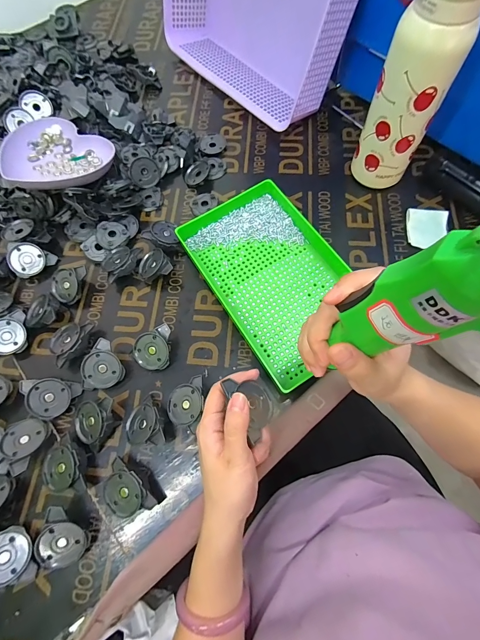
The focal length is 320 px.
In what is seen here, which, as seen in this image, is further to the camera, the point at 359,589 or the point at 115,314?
the point at 115,314

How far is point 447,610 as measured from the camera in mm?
218

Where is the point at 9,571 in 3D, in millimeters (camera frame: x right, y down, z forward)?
(-213, 232, 302)

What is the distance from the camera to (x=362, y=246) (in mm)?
420

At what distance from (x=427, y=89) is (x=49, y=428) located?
0.541 m

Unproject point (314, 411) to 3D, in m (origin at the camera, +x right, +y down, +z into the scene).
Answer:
(0.081, 0.098, 0.345)

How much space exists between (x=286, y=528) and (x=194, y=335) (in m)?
0.261

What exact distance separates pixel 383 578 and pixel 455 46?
1.571ft

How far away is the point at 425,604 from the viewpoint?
9.06 inches

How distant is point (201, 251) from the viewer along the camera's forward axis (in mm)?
418

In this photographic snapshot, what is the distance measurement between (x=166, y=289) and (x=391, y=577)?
0.366 meters

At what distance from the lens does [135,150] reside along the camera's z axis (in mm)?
456

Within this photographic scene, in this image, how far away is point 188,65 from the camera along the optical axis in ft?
1.810

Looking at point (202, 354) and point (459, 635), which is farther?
point (202, 354)

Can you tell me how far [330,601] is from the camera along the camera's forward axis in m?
0.276

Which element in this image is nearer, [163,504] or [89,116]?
[163,504]

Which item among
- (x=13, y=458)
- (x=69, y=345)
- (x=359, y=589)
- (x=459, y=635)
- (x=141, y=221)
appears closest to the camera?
(x=459, y=635)

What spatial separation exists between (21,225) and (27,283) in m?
0.081

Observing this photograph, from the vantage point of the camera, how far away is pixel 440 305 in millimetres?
134

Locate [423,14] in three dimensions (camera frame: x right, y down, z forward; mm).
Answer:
(166, -276, 274)

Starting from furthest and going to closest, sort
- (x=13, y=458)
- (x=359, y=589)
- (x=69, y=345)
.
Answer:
(x=69, y=345) > (x=13, y=458) > (x=359, y=589)

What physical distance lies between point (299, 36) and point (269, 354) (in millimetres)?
478

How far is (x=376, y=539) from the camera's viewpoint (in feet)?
0.973
